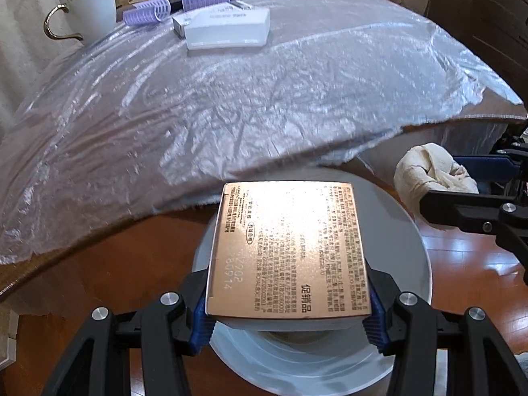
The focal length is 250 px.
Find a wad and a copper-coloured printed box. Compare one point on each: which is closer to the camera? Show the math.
Wad: pixel (422, 167), depth ≈ 12.7 cm
Copper-coloured printed box: pixel (289, 247), depth ≈ 8.5 cm
Comparison: 8.5 < 12.7
Closer: copper-coloured printed box
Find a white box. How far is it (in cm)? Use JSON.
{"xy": [225, 29], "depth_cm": 18.5}
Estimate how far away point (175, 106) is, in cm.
15.0
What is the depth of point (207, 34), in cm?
18.7
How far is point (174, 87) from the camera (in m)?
0.162
